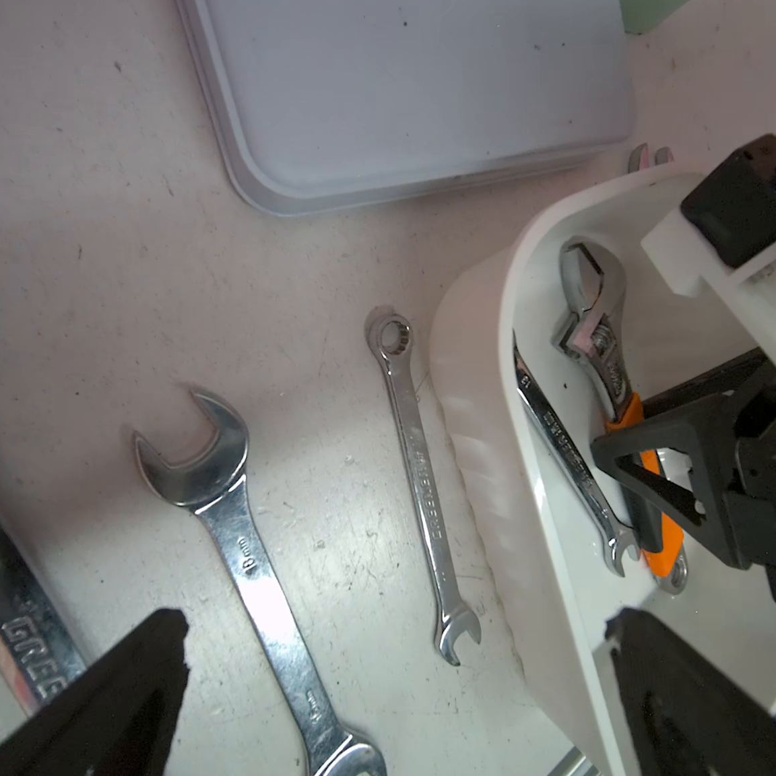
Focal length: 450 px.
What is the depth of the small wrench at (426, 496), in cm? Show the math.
Physical size: about 13.9 cm
Opposite edges: (386, 314), (457, 636)
Apparent size = sqrt((457 - 386)^2 + (636 - 314)^2) = 330 px
Depth = focal length * physical size / apparent size = 450 * 13.9 / 330 = 19.0 cm
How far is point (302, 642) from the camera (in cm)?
17.2
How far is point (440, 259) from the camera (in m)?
0.203
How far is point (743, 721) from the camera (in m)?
0.064
